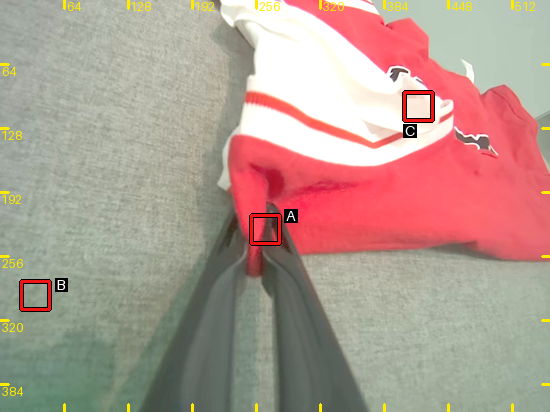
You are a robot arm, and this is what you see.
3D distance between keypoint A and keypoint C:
0.108 m
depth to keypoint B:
0.068 m
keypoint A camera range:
0.091 m
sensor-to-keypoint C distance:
0.145 m
